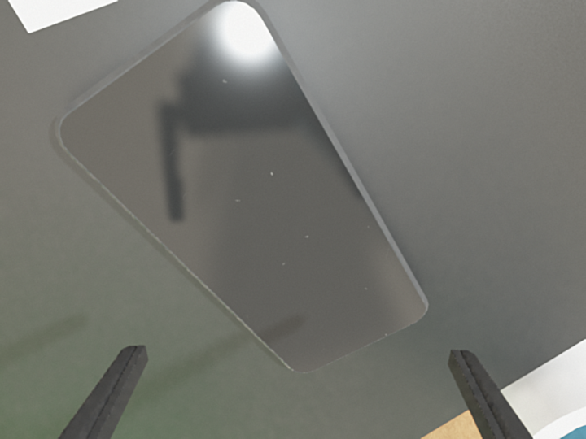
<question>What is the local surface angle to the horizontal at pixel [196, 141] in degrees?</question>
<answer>0 deg</answer>
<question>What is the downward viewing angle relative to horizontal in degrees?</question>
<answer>58 deg</answer>
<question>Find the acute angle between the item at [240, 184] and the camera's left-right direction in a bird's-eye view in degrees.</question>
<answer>59 deg</answer>
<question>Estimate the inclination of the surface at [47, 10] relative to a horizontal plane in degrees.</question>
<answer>0 deg</answer>
